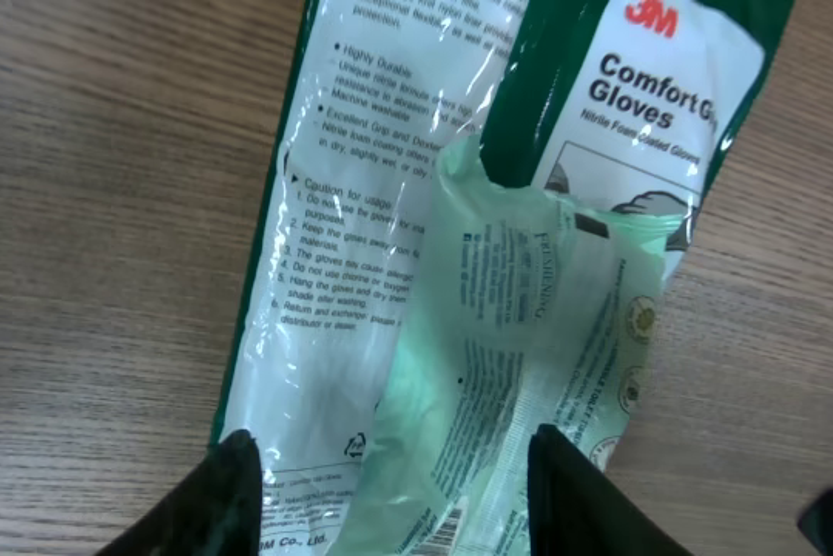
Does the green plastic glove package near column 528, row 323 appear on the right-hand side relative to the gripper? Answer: Yes.
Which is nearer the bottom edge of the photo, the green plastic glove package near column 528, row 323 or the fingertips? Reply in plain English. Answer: The fingertips are nearer the bottom of the photo than the green plastic glove package near column 528, row 323.
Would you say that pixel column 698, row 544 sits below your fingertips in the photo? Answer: Yes.
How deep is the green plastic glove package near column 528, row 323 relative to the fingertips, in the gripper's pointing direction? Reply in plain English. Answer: Moving straight along its axis, the tool tip reaches the level of the green plastic glove package near column 528, row 323 after 2.7 cm.
